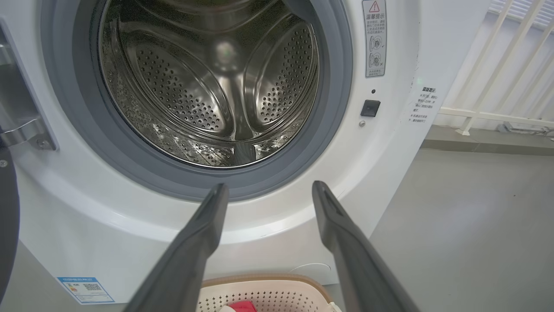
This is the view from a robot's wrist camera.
the spot at pixel (x=467, y=31) z distance from camera (metres): 0.208
the spot at pixel (x=422, y=58) z distance from camera (metres): 0.227
the spot at pixel (x=494, y=172) z distance from camera (metres): 1.317
